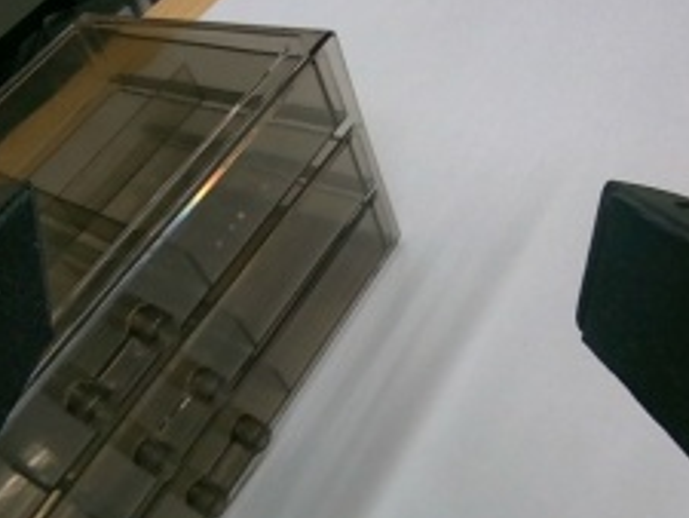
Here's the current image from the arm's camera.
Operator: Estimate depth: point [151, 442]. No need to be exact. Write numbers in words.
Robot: one hundred ninety-four millimetres
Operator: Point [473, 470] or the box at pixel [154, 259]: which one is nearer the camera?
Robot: the box at pixel [154, 259]
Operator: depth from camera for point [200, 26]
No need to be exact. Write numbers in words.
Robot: two hundred thirty-eight millimetres
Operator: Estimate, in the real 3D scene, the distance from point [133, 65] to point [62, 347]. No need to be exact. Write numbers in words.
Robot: one hundred fifty-seven millimetres
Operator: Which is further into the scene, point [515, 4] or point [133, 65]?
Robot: point [515, 4]
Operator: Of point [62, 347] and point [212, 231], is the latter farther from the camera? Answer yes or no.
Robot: yes
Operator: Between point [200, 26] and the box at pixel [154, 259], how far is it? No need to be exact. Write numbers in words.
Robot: one hundred four millimetres
